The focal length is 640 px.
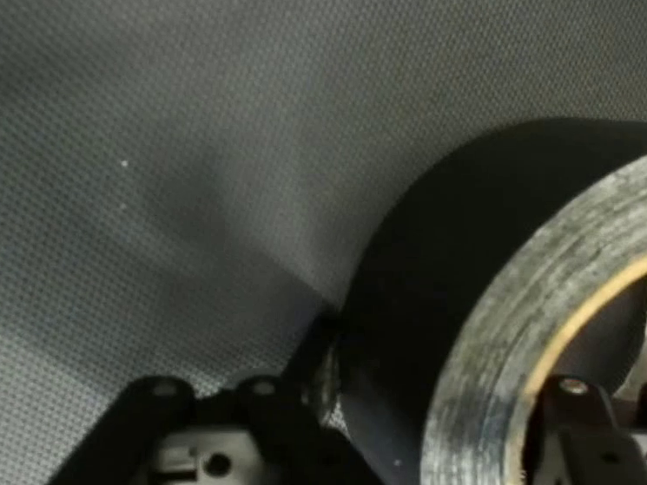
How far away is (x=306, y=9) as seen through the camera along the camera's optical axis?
143 mm

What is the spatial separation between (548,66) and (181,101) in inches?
4.01

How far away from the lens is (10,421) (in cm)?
13.2

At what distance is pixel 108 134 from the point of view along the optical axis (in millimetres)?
129

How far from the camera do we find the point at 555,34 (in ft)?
0.58

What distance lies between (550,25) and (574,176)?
67 mm

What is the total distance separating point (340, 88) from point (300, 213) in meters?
0.03

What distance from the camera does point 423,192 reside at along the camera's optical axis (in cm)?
16.0

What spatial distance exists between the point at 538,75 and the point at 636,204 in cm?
6.5

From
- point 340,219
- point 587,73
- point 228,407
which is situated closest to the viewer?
point 228,407

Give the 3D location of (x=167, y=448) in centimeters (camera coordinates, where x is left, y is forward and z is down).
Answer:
(2.7, 10.7, 3.6)

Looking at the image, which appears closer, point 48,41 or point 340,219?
point 48,41

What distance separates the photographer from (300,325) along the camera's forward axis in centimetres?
16.2

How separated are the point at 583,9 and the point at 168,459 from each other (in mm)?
156

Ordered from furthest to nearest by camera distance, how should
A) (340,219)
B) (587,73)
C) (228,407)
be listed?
(587,73)
(340,219)
(228,407)

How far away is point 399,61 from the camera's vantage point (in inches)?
6.18

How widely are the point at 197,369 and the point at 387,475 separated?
0.05 meters

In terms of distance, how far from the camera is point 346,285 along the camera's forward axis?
0.17 meters

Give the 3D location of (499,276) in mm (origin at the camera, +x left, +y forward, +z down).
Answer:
(-32, 120, 6)

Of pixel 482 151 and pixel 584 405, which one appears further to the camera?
pixel 482 151

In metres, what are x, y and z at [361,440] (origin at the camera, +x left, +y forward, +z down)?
(-0.009, 0.148, 0.046)

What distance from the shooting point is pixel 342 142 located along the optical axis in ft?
0.51

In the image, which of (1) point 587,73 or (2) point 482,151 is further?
(1) point 587,73
